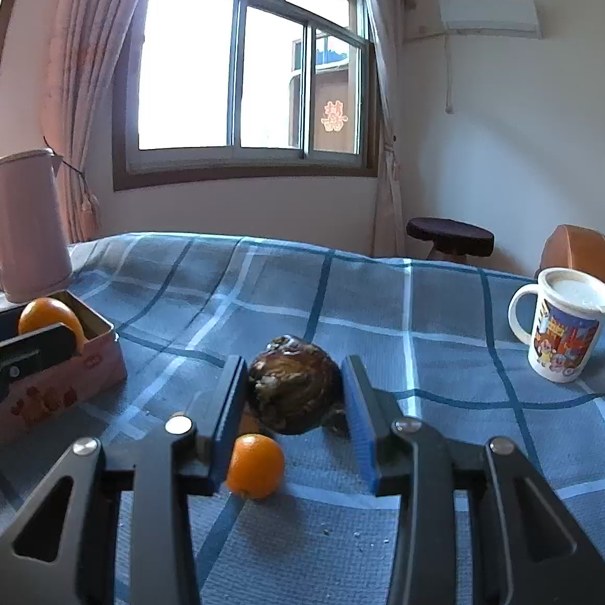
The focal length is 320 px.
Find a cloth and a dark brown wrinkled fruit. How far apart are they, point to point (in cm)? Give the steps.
Cloth: pixel (458, 377), depth ~ 26.2 cm
Dark brown wrinkled fruit: pixel (293, 379), depth ~ 11.1 cm
Difference across the image ~ 16.6 cm
Depth difference = 26.2 - 11.1 = 15.1 cm
Total distance = sqrt(difference across the image**2 + depth difference**2) = sqrt(16.6**2 + 15.1**2) = 22.4 cm
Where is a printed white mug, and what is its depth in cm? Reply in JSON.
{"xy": [557, 355], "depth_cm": 22.9}
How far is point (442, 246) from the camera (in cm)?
187.6
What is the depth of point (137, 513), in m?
0.05
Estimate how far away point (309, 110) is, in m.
1.73
